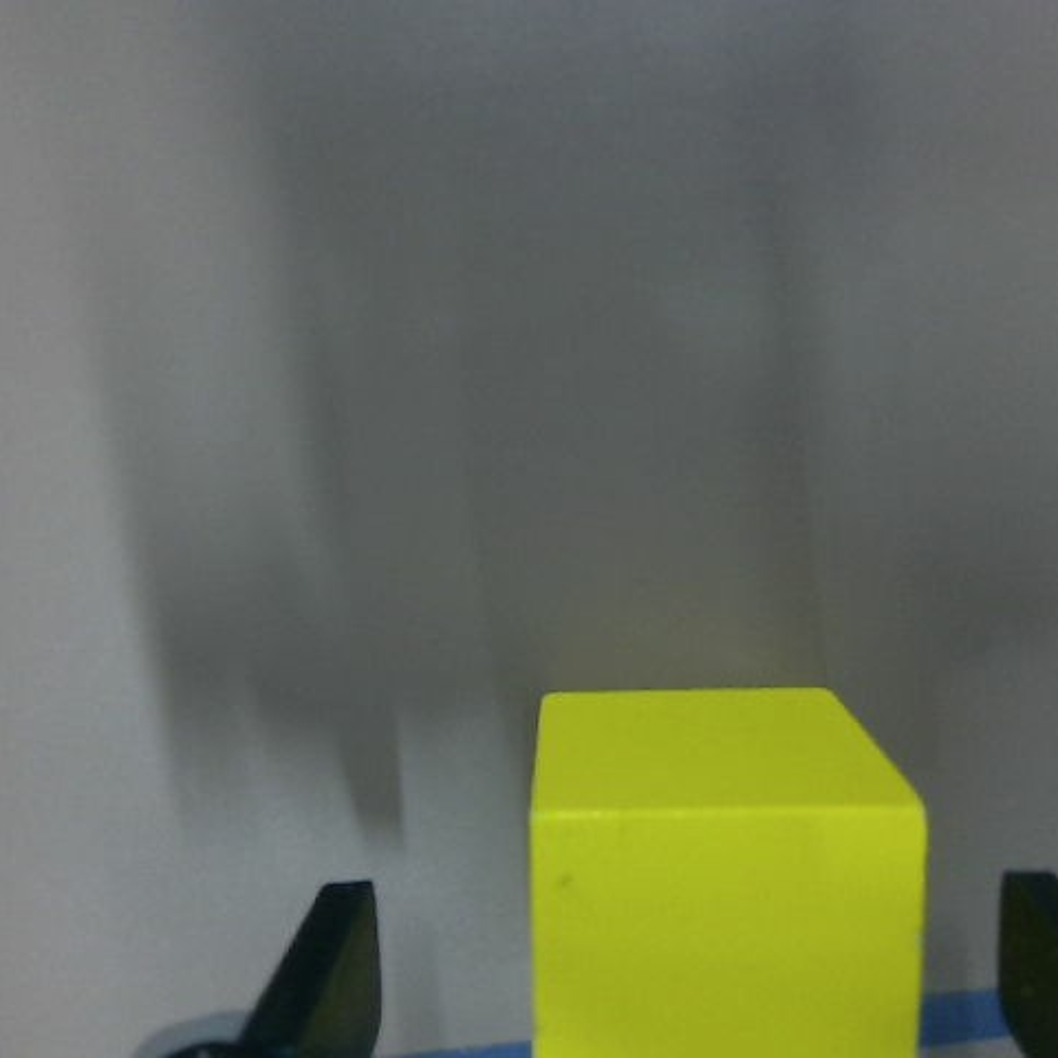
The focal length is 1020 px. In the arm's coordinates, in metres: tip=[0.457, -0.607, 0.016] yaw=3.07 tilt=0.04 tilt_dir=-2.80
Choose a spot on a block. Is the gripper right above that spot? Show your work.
Block: at (726, 851)
Where the gripper would land: (682, 899)
Gap right in the picture ≈ 0.003 m
Gap up in the picture ≈ 0.020 m
Picture right, in the arm's axes = (cos(yaw), sin(yaw)) = (cos(3.07), sin(3.07)) = (-0.997, 0.072)
Picture up, in the arm's axes = (-sin(yaw), cos(yaw)) = (-0.072, -0.997)
Move = gap right × picture right + gap up × picture up = 0.003 × (-0.997, 0.072) + 0.020 × (-0.072, -0.997) = (-0.004, -0.020) m
Goal = tip + move = (0.457, -0.607) + (-0.004, -0.020) = (0.453, -0.627) m
Length of the move = √((-0.004)² + (-0.020)²) = 0.02040 m
Lined up (within 0.02 m)? 0.02040 ≥ 0.02, so no
